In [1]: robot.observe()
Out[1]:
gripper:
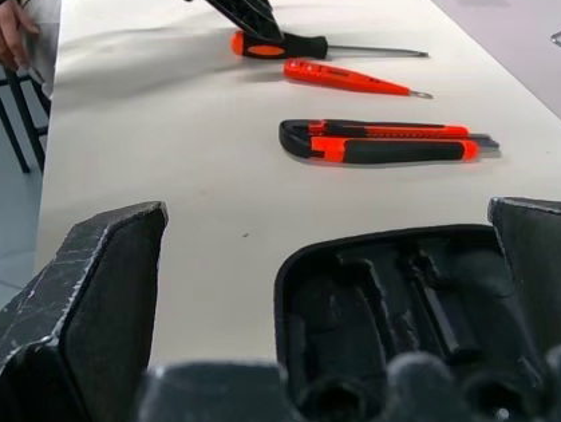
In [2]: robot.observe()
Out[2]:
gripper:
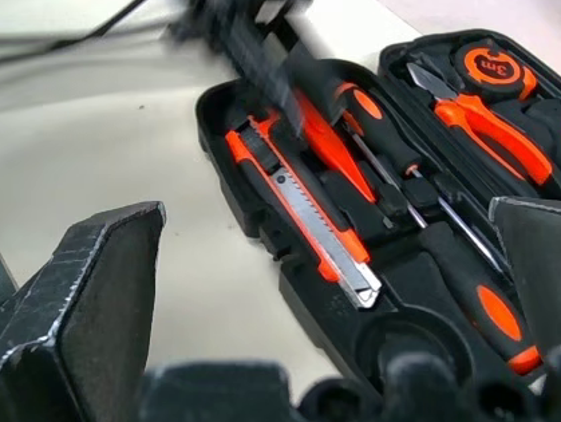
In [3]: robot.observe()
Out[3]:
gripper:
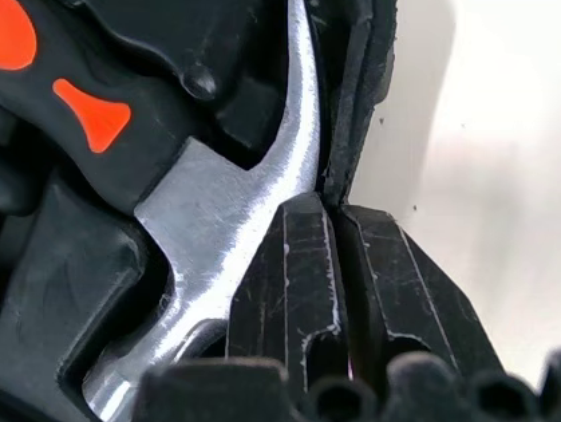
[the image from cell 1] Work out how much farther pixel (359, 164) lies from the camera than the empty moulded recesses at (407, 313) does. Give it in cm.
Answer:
11.3 cm behind.
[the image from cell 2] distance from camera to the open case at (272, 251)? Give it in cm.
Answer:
The camera is 29.9 cm from the open case at (272, 251).
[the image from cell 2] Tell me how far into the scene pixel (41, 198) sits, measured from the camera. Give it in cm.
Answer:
Maybe 31.4 cm.
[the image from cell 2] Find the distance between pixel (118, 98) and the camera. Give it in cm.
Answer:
Close to 37.8 cm.
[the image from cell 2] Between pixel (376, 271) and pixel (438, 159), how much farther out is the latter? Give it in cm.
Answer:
5.8 cm more distance.
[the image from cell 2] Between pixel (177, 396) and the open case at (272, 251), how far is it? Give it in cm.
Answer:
About 23.8 cm.
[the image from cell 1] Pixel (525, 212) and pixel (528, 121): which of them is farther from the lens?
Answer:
I'd go with pixel (528, 121).
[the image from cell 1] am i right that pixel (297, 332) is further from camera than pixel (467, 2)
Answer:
no
